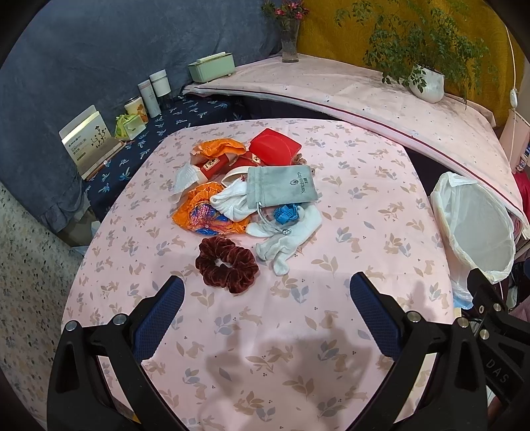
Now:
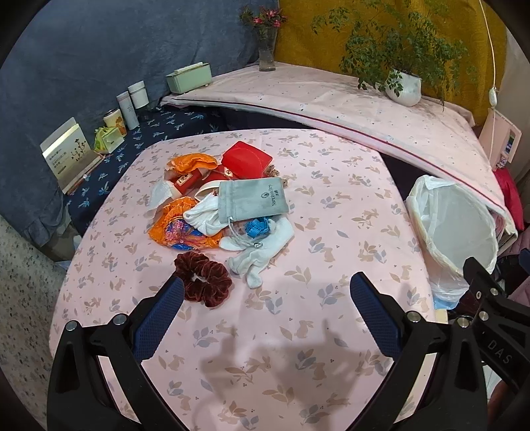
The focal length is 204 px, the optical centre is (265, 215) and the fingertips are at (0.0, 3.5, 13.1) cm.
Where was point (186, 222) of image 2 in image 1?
[212, 207]
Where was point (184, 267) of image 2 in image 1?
[209, 252]
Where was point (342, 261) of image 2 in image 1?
[368, 252]
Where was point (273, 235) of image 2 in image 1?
[301, 222]
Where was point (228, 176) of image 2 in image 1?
[255, 162]
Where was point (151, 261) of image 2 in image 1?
[174, 245]
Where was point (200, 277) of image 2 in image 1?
[226, 262]
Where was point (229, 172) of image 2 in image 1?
[257, 158]
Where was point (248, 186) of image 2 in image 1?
[277, 173]
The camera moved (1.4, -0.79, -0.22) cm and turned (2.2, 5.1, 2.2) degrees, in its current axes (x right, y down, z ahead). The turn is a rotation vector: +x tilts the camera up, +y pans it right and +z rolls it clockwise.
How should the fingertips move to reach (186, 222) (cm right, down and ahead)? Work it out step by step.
In image 1: (212, 207)
Lens distortion: small
Without the rotation = (212, 207) rotated by (-2.2, -5.1, -2.2) degrees = (192, 217)
Shift in x = 192 - 186 = 6 px, too small to triangulate
Depth ~ 31.0 cm
Right of the camera ~ -12.7 cm
Down from the camera ~ 1.2 cm
Offset = (right, down, depth) - fingertips = (-12.7, 1.2, 31.0) - (0.0, 3.5, 13.1) = (-12.7, -2.3, 17.9) cm
If I closed now, would that point be between the fingertips? no
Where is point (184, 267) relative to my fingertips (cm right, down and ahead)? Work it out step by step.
In image 1: (209, 252)
Lens distortion: small
Without the rotation = (209, 252) rotated by (-2.2, -5.1, -2.2) degrees = (190, 264)
Shift in x = 190 - 184 = 6 px, too small to triangulate
Depth ~ 25.3 cm
Right of the camera ~ -10.9 cm
Down from the camera ~ 7.0 cm
Offset = (right, down, depth) - fingertips = (-10.9, 7.0, 25.3) - (0.0, 3.5, 13.1) = (-10.9, 3.5, 12.2) cm
If I closed now, would that point be between the fingertips? no
